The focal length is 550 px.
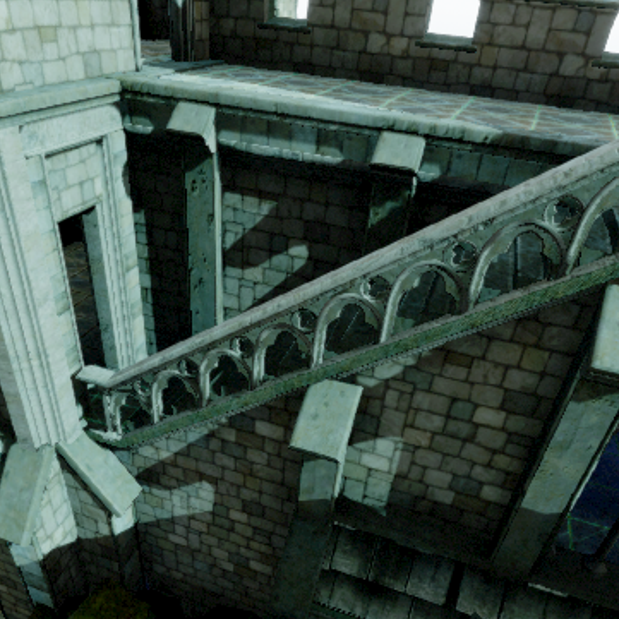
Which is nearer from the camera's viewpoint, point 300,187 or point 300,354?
point 300,354

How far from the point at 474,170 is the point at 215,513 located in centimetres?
740

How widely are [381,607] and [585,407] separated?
14.7ft

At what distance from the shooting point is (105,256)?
33.7 feet

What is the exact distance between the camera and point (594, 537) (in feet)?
32.1

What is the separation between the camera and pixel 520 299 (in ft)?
21.1

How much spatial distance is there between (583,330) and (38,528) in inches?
370

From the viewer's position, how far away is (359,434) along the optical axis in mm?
8187

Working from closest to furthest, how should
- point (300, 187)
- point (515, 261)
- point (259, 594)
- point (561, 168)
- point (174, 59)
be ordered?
point (561, 168) < point (515, 261) < point (300, 187) < point (259, 594) < point (174, 59)

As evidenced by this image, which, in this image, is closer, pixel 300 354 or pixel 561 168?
pixel 561 168

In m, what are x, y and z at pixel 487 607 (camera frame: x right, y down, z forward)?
(2.76, 4.62, 7.89)

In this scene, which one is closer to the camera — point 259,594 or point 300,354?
point 300,354

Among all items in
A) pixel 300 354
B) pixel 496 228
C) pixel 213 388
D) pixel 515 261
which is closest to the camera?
pixel 496 228

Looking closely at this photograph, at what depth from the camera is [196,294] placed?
10.8 meters

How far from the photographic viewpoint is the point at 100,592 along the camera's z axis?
9.72 meters

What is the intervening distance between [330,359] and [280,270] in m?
3.03

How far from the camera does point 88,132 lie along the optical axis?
9039 millimetres

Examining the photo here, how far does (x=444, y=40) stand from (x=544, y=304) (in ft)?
23.4

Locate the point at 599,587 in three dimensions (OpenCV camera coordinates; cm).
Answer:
(430, 414, 768)

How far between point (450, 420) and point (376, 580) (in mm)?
2983

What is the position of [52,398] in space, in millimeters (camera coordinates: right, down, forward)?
(-4336, 1544, 8974)

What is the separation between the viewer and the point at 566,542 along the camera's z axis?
961cm

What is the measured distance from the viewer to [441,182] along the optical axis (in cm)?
863
